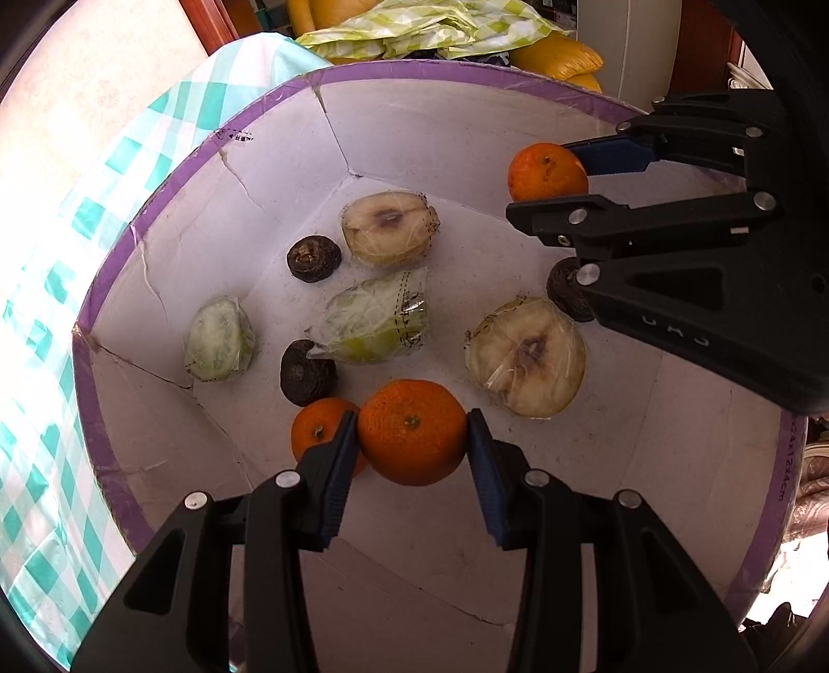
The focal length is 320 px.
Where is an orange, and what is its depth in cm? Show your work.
Location: (413, 424)
Opposite edges: (357, 432), (466, 432)
Apparent span = 466 - 357 = 109 px
True span ≈ 3.8 cm
Depth = focal length × true span / apparent span = 320 × 3.8 / 109 = 11.2 cm
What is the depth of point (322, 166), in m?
0.23
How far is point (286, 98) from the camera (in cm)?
17.0
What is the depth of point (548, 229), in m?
0.10
